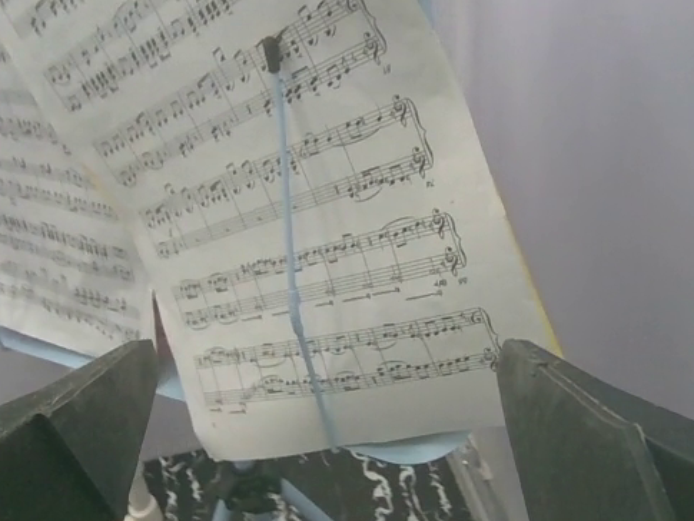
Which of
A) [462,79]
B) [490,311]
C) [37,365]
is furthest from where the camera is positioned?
[37,365]

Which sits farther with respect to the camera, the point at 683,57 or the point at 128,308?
the point at 128,308

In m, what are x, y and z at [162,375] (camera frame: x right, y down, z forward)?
(-0.112, 0.070, 0.371)

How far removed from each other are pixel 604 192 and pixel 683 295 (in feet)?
0.278

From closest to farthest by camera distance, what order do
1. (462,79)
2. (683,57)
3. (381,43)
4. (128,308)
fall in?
(381,43) → (683,57) → (128,308) → (462,79)

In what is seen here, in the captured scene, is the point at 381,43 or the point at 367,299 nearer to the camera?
the point at 381,43

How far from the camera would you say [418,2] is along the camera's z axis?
205 mm

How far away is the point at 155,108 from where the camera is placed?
28.3 cm

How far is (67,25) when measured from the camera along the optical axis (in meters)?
0.279

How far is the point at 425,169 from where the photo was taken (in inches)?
9.15

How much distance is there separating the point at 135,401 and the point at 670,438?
0.101 m

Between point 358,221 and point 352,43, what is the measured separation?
0.227ft

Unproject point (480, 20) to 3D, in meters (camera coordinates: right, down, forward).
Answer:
(0.119, -0.215, 0.562)

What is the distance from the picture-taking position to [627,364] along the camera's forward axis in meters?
0.397

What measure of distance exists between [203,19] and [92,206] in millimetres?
146

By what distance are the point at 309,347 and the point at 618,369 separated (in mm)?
233

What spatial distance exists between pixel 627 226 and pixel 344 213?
0.645 feet

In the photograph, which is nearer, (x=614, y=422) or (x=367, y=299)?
(x=614, y=422)

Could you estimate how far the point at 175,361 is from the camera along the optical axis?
34.7 centimetres

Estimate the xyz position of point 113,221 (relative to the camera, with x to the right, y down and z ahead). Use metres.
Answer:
(-0.129, -0.022, 0.341)

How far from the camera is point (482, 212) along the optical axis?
228 millimetres

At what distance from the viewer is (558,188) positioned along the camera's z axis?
0.444 metres

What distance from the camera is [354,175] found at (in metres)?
0.248
